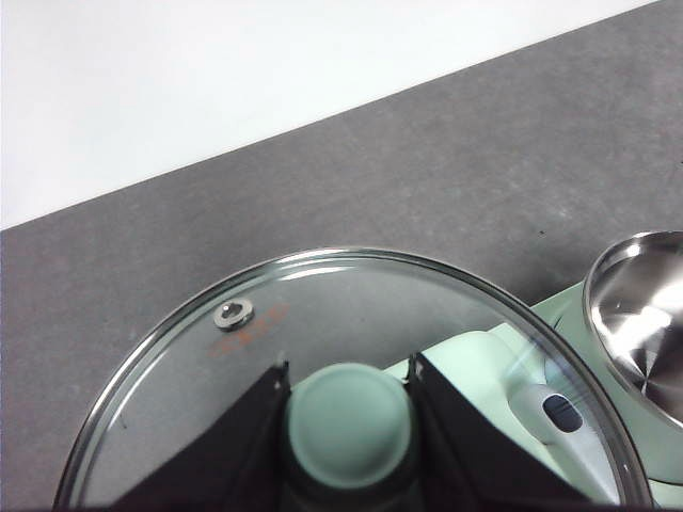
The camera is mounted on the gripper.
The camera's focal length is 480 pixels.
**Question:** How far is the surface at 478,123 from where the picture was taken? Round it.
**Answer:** around 64 cm

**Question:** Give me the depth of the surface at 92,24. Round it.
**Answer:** around 43 cm

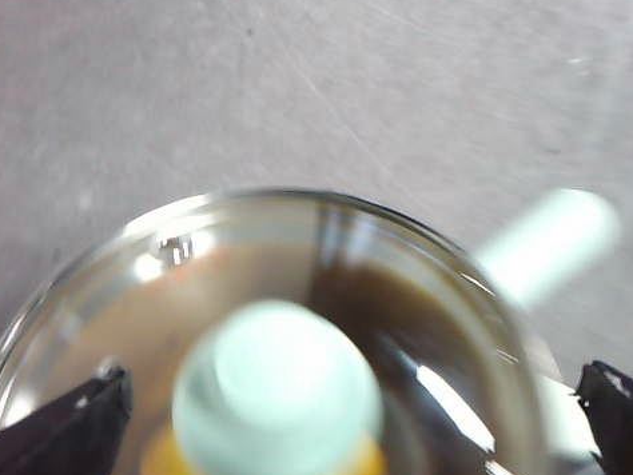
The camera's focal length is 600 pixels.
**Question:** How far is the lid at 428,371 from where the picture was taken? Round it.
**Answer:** around 19 cm

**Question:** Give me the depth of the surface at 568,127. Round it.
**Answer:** around 43 cm

